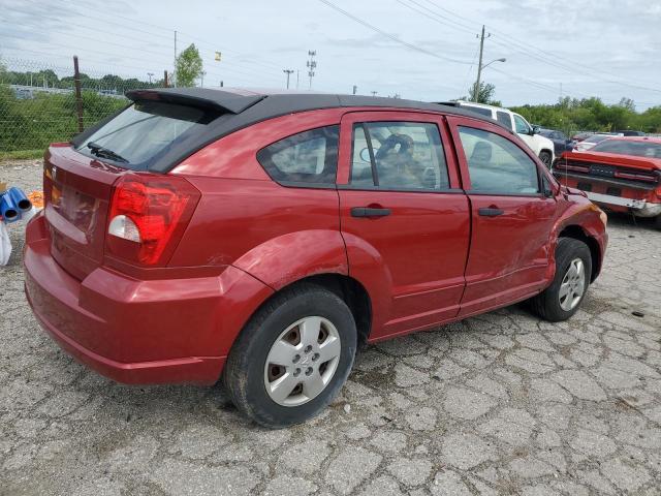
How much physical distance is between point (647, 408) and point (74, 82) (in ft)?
37.6

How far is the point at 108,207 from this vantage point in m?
2.14

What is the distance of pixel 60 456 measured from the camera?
7.59 feet

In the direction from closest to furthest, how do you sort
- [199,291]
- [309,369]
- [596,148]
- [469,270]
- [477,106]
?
[199,291] → [309,369] → [469,270] → [596,148] → [477,106]

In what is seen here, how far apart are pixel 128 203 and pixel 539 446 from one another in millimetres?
2228

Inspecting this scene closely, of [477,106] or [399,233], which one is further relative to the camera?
[477,106]

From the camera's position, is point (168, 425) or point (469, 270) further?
point (469, 270)

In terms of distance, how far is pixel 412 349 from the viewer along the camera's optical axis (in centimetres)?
362

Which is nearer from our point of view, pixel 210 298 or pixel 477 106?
pixel 210 298

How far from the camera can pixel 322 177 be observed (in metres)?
2.54

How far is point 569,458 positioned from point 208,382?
1753mm

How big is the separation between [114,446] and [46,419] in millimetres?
425

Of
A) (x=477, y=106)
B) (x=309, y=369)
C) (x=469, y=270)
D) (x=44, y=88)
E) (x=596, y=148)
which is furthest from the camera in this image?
(x=477, y=106)

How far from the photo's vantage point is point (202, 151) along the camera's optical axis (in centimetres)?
223

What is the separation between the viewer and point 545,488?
7.75ft

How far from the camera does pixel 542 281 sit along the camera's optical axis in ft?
12.9

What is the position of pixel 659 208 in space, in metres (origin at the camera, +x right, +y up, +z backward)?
(5.04, 0.61, -8.22)

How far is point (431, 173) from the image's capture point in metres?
3.05

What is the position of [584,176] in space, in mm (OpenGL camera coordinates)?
(4197, 1188, -8875)

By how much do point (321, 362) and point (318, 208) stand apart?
0.75 metres

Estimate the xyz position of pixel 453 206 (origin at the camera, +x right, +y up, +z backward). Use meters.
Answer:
(0.70, 0.24, -3.04)

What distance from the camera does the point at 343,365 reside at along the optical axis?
2.72m

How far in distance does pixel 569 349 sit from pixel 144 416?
2.88 m
